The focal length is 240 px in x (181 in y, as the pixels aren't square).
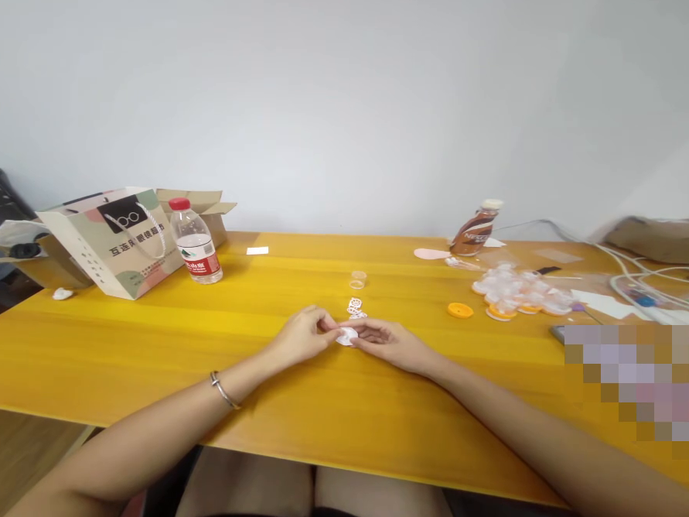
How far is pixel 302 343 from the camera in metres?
0.287

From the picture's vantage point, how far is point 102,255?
31.1cm

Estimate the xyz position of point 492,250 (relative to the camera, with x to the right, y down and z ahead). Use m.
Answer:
(0.343, -0.027, 0.695)

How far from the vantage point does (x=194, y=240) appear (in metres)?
0.398

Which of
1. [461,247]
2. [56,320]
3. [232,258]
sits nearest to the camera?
[56,320]

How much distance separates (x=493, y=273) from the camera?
0.525 m

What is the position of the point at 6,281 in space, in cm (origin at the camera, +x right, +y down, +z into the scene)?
(-189.9, 17.5, 96.9)

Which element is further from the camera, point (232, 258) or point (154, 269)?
point (232, 258)

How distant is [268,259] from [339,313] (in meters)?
0.251

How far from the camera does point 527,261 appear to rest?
0.654 m

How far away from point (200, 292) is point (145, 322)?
0.382 feet

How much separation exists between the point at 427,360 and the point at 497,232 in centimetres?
76.1

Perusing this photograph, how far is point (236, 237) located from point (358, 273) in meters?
0.392

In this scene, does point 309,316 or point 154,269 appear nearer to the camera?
point 309,316

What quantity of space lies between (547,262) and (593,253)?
0.156m

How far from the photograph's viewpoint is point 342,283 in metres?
0.514

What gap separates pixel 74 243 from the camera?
292 mm

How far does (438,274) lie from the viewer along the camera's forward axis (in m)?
0.578

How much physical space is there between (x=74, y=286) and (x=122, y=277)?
0.182m

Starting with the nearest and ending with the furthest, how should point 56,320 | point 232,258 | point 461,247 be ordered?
1. point 56,320
2. point 232,258
3. point 461,247

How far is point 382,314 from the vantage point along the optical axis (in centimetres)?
44.1

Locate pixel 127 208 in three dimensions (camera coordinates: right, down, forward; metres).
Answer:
(-0.365, -0.114, 0.338)

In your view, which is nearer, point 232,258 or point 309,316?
point 309,316
